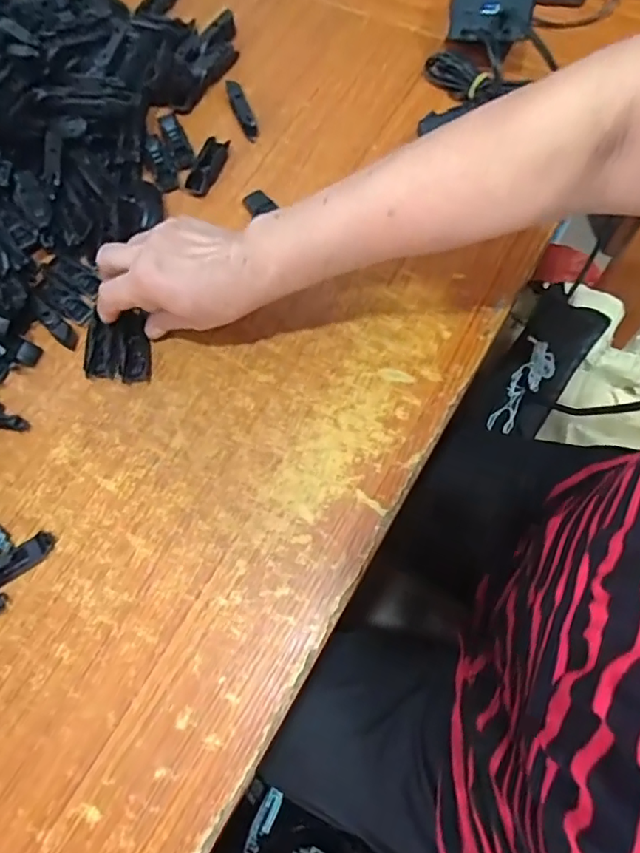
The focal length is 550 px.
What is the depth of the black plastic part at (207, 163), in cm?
51.0
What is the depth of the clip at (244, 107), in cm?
52.5
